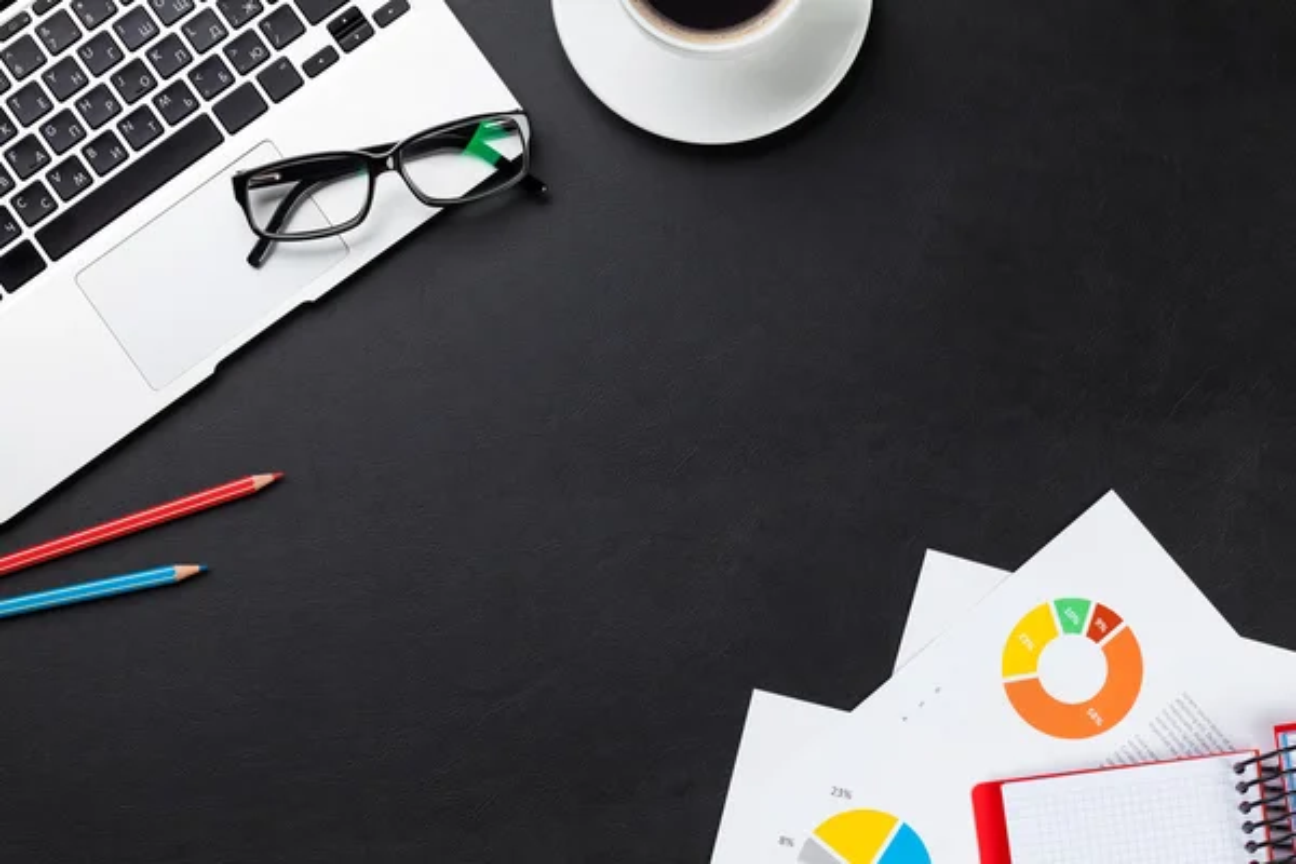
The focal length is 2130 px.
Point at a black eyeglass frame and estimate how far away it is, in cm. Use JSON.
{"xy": [372, 173], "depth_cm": 94.1}
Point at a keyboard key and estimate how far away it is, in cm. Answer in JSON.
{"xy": [128, 186], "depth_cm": 93.5}
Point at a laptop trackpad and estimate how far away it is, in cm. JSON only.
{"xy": [199, 279], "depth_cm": 94.7}
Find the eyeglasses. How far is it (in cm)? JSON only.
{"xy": [359, 171], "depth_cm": 94.5}
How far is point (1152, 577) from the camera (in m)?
0.957
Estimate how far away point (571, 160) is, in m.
0.971
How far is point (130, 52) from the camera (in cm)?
93.1
